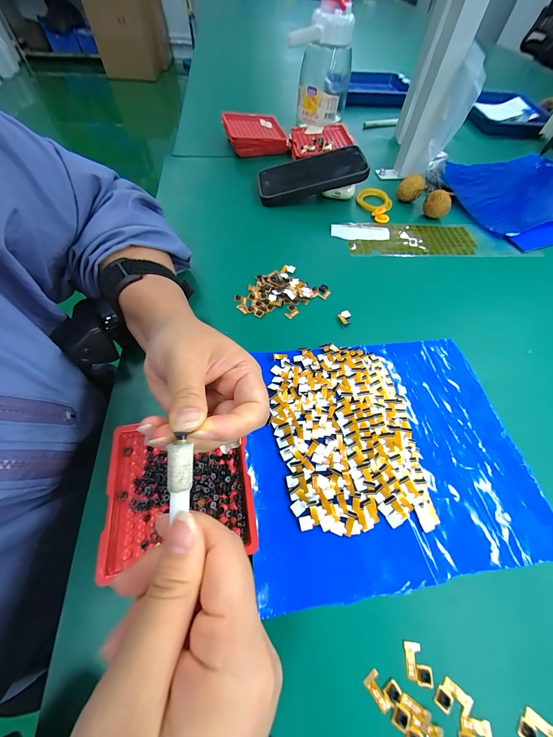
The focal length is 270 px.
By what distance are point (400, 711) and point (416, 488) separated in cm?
12.0

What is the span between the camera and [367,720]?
0.145 meters

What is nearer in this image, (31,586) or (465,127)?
(31,586)

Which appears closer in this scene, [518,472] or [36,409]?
[36,409]

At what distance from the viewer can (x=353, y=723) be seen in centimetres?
14.4

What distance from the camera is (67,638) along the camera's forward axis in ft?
0.509

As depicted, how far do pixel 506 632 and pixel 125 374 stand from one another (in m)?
0.334

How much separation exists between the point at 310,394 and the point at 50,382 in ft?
0.678

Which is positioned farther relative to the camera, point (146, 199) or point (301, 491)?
point (146, 199)

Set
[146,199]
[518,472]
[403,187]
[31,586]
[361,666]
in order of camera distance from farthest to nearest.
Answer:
[403,187] → [146,199] → [518,472] → [31,586] → [361,666]

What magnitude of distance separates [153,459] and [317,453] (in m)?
0.129

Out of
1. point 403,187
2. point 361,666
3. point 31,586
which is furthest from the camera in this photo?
point 403,187

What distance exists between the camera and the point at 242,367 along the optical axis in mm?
164

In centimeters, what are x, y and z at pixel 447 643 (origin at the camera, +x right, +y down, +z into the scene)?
(10.4, 16.8, 16.2)

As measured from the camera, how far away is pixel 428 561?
183mm

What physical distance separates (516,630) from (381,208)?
0.463 meters

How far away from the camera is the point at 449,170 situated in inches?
17.58

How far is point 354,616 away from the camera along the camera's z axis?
0.548ft

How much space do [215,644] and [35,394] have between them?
0.200 metres

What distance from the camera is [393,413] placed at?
0.778 feet

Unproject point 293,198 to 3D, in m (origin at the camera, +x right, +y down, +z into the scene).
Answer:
(0.025, -0.252, 0.393)

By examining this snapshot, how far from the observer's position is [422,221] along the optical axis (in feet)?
1.334

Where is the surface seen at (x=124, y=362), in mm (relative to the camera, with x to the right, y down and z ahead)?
(-142, -5, 247)
